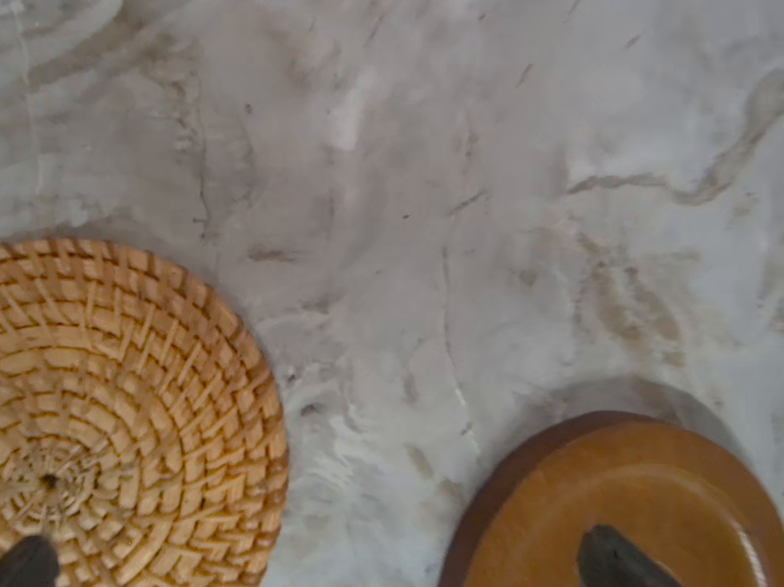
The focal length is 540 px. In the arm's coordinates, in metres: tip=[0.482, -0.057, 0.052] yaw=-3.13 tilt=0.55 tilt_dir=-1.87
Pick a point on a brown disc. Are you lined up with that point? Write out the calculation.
Brown disc: pixel (619, 470)
Going straight down, the gripper lands at: (277, 490)
Gap right in the picture: about 0.093 m
Gap up in the picture: about 0.000 m
Picture right, in the arm's axes = (cos(yaw), sin(yaw)) = (cos(-3.13), sin(-3.13)) = (-1.000, -0.012)
Picture up, in the arm's axes = (-sin(yaw), cos(yaw)) = (0.012, -1.000)
Move = gap right * picture right + gap up * picture up = 0.093 * (-1.000, -0.012) + 0.000 * (0.012, -1.000) = (-0.093, -0.001) m
Goal = tip + move = (0.482, -0.057) + (-0.093, -0.001) = (0.389, -0.058) m
Distance to move = sqrt((-0.093)^2 + (-0.001)^2) = 0.093 m
Lined up (within 0.02 m)? 0.093 >= 0.02, so no
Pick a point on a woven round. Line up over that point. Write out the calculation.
Woven round: pixel (49, 393)
Going straight down, the gripper lands at: (277, 490)
Gap right in the picture: about -0.054 m
Gap up in the picture: about 0.024 m
Picture right, in the arm's axes = (cos(yaw), sin(yaw)) = (cos(-3.13), sin(-3.13)) = (-1.000, -0.012)
Picture up, in the arm's axes = (-sin(yaw), cos(yaw)) = (0.012, -1.000)
Move = gap right * picture right + gap up * picture up = -0.054 * (-1.000, -0.012) + 0.024 * (0.012, -1.000) = (0.054, -0.023) m
Goal = tip + move = (0.482, -0.057) + (0.054, -0.023) = (0.536, -0.080) m
Distance to move = sqrt(0.054^2 + (-0.023)^2) = 0.059 m
Lined up before moving (within 0.02 m)? 0.059 >= 0.02, so no
